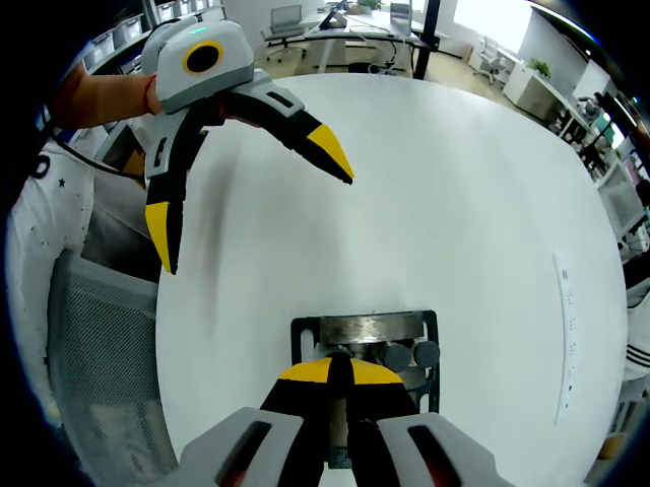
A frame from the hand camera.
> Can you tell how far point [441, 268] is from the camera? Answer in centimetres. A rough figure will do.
The depth is 20 centimetres.
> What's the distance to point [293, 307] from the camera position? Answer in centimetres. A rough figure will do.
Roughly 20 centimetres from the viewpoint.
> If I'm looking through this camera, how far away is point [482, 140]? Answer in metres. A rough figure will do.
It's 0.28 metres away.
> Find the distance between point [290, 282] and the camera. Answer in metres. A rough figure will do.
Its depth is about 0.20 metres.
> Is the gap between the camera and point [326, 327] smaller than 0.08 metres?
no
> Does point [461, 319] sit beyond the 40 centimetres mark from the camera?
no
